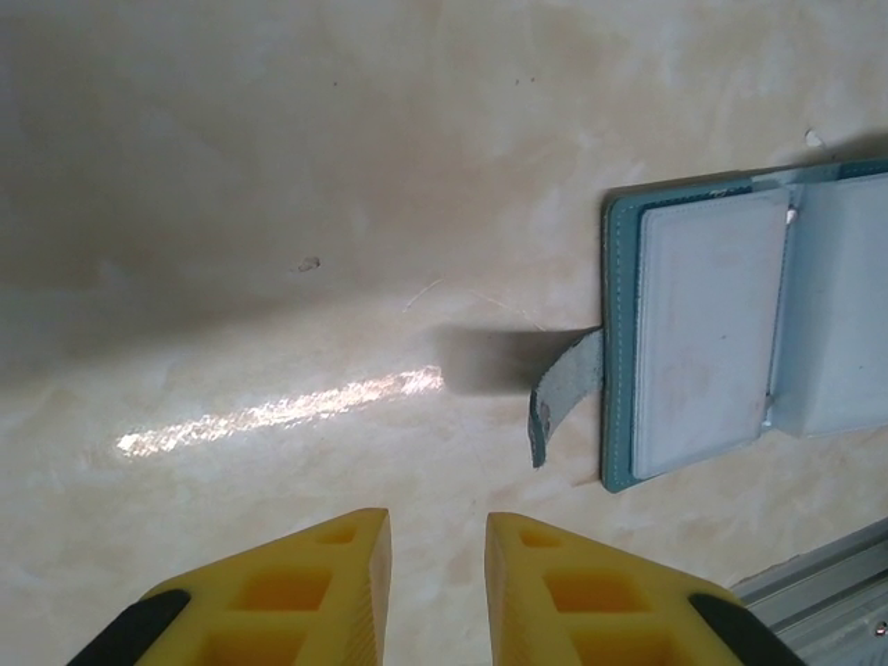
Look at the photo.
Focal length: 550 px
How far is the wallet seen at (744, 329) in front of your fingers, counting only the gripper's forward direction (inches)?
Around 4.1 inches to go.
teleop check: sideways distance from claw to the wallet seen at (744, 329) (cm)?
Should be 10.7 centimeters right.
